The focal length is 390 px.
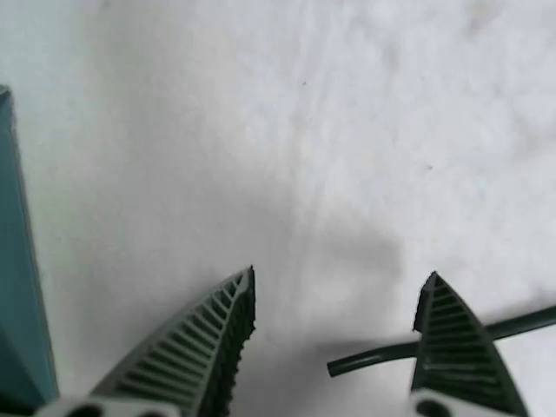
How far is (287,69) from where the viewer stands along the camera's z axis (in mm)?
136

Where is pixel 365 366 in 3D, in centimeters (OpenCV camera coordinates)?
(3.0, 5.5, 13.7)

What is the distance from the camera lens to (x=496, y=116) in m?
0.122

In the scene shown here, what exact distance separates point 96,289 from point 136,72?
0.291 feet

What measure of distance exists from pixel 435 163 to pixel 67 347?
165 millimetres

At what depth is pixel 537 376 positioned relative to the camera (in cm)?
12.6

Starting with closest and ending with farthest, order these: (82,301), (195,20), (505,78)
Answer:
(505,78) < (195,20) < (82,301)

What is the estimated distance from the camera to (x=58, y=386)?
0.569ft

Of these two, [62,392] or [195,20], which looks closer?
[195,20]

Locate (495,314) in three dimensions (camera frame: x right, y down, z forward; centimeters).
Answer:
(7.0, 3.4, 12.7)

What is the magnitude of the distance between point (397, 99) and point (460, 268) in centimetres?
5.9

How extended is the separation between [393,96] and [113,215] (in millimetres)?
115

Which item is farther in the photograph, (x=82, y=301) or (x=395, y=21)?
(x=82, y=301)

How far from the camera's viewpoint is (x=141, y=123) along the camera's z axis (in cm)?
15.1

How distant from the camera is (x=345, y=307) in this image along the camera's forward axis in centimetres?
13.9

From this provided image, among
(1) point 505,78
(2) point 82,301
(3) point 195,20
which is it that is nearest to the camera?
(1) point 505,78

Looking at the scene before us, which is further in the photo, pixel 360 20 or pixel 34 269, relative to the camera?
pixel 34 269

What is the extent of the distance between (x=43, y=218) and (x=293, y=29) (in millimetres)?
127

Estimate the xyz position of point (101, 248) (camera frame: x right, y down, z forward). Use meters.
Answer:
(-0.072, 0.016, 0.160)

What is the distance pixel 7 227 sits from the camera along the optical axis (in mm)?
162

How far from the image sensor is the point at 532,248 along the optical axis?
0.405 ft

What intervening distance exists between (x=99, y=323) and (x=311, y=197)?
0.340 ft

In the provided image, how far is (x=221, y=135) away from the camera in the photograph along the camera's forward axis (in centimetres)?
14.4
